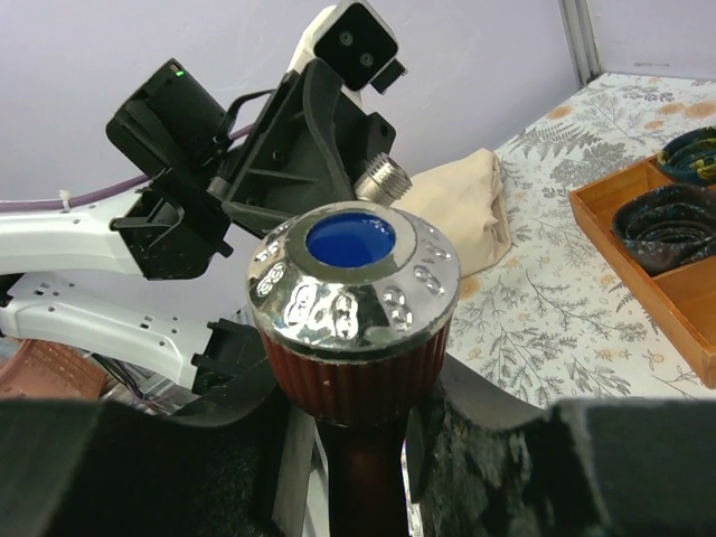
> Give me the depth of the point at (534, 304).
491 mm
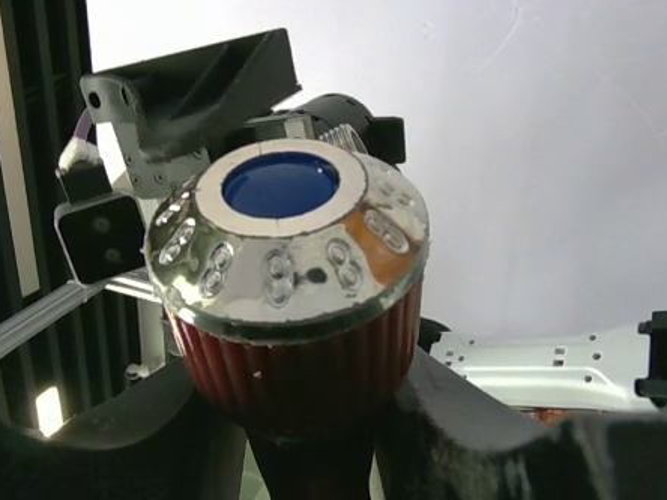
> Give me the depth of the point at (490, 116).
702 mm
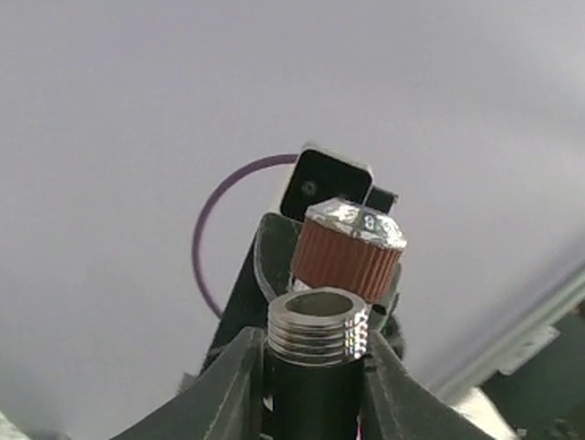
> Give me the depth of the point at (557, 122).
820 mm
